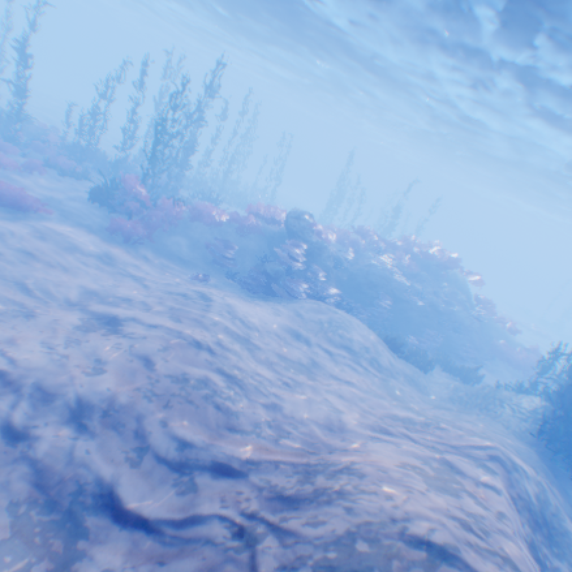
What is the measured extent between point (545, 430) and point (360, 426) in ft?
23.9

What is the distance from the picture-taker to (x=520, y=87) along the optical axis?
1971 cm

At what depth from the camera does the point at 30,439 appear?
6.05 metres

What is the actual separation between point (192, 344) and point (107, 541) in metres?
4.84

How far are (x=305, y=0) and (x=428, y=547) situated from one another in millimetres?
24055

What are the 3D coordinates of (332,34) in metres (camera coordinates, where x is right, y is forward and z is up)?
(2.67, 24.74, 14.63)

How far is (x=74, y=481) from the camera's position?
5719mm

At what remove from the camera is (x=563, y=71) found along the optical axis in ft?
53.2

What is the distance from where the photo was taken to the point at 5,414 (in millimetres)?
6277

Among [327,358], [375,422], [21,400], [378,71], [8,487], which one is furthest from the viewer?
[378,71]

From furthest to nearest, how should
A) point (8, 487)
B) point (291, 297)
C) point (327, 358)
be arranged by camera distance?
point (291, 297)
point (327, 358)
point (8, 487)

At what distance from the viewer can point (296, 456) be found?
280 inches

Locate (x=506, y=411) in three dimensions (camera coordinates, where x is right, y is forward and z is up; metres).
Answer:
(7.10, 13.80, -4.08)

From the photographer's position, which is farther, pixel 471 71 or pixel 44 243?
pixel 471 71

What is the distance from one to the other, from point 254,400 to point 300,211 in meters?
13.1

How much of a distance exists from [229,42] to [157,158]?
30890 mm

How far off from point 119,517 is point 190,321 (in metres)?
5.94

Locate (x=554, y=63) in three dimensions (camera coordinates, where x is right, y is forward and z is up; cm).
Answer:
(979, 1593, 814)

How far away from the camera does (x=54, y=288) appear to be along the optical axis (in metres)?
11.1

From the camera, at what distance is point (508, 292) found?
7370cm

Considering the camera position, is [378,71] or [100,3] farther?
[100,3]

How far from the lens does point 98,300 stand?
11.4 metres

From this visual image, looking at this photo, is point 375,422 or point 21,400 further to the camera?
point 375,422
